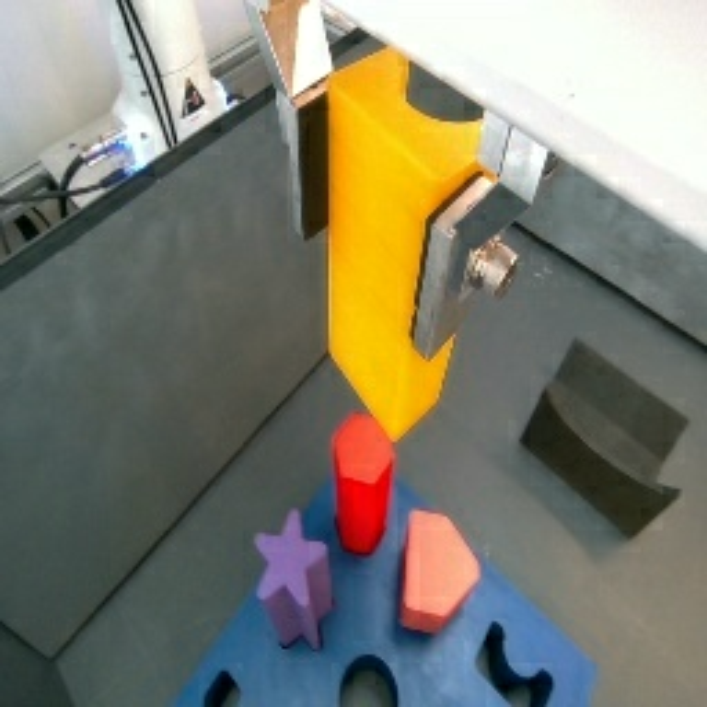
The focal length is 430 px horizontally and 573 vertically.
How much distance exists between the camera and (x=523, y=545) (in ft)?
1.328

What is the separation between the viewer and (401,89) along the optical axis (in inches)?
4.99

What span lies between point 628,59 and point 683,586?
0.456 meters

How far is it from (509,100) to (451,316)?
0.059 m

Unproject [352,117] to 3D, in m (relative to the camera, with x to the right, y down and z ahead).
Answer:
(0.002, -0.053, 0.127)

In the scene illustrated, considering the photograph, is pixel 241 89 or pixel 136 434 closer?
pixel 136 434

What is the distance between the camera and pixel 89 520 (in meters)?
0.375

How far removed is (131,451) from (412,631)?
27.1 centimetres

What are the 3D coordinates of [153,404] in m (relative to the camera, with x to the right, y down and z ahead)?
(-0.179, 0.034, 0.402)

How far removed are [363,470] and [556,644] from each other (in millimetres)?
186

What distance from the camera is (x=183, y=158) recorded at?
41.9cm

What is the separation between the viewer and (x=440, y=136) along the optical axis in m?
0.116

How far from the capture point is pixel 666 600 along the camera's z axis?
380 mm

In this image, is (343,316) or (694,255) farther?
(694,255)

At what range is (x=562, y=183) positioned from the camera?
571 mm

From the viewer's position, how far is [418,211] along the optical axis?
0.116 meters

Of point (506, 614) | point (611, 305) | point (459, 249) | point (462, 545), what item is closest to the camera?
point (459, 249)

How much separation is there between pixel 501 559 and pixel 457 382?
15.1 cm

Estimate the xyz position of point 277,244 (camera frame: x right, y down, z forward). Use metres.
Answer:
(-0.073, -0.091, 0.468)

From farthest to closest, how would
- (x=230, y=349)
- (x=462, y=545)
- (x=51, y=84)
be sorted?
1. (x=51, y=84)
2. (x=230, y=349)
3. (x=462, y=545)

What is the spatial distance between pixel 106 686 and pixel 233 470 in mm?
169

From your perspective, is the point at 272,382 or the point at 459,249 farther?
the point at 272,382

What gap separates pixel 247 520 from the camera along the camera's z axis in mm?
421
